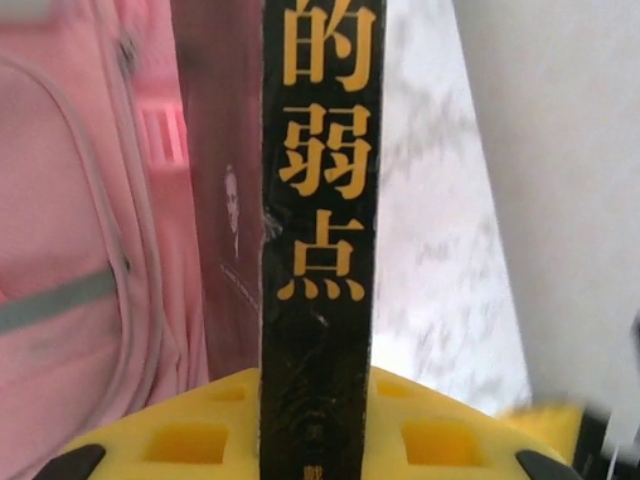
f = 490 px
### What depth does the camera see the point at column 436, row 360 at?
around 48.2cm

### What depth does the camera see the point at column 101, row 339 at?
around 17.8cm

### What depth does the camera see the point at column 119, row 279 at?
around 18.4cm

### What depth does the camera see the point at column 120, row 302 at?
around 18.4cm

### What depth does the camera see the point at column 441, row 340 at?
around 49.2cm

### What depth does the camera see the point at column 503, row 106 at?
around 63.5cm

